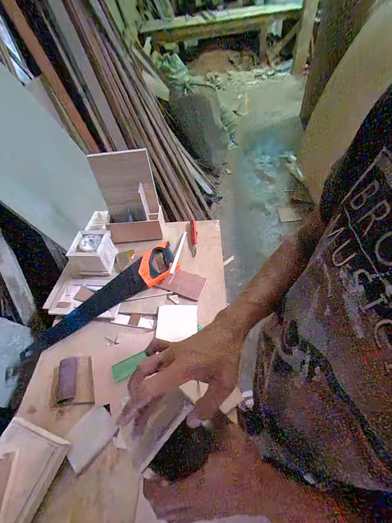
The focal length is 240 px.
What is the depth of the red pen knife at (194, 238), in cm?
87.8
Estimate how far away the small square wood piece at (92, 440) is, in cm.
51.8
